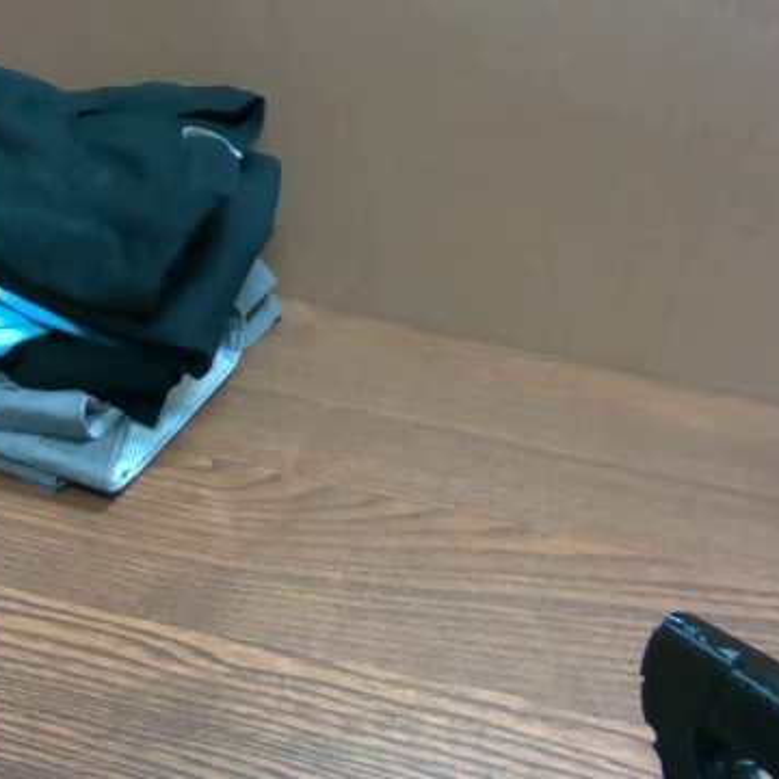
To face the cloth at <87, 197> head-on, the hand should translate 112 mm to the left and 7 mm up.
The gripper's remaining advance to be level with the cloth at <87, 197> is 275 mm.
